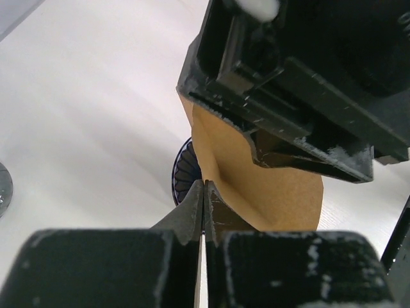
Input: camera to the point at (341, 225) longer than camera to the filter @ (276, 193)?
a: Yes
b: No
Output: a
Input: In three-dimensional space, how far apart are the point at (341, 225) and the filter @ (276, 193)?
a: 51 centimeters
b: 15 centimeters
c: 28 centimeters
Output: c
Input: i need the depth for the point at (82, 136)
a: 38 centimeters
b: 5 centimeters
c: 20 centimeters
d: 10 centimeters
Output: a
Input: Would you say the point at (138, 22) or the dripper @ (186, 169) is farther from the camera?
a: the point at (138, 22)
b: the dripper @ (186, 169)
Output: a
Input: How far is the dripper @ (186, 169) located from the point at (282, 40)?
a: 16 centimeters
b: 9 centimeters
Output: a
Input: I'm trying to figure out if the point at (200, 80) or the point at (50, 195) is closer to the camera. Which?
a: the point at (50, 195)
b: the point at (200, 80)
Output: b
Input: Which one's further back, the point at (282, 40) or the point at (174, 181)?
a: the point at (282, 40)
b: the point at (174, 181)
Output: b
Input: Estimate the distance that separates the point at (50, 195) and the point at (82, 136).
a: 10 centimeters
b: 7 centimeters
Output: a
